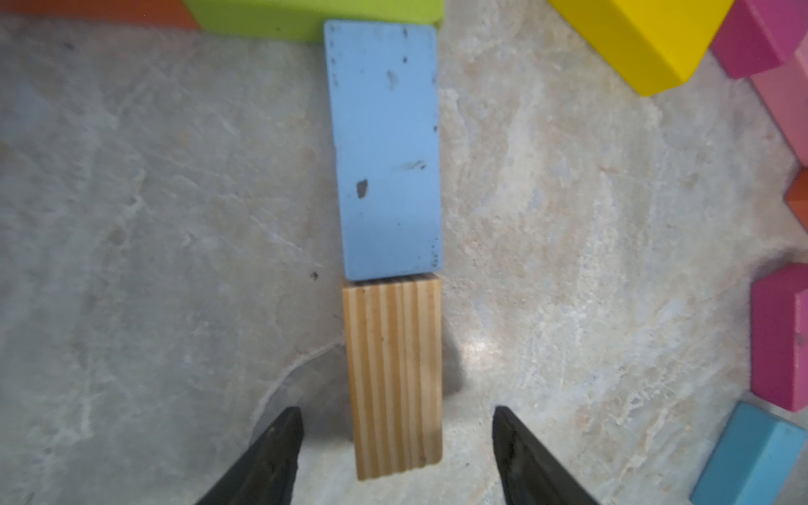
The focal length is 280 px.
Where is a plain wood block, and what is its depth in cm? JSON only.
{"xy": [394, 376], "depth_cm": 8.4}
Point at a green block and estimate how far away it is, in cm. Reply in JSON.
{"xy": [314, 17], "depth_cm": 6.7}
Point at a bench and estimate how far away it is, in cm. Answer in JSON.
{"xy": [131, 218], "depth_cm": 7.6}
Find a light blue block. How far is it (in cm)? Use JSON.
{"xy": [387, 148], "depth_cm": 7.3}
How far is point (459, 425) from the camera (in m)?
0.110
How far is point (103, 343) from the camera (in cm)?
8.0
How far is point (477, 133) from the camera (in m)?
0.092
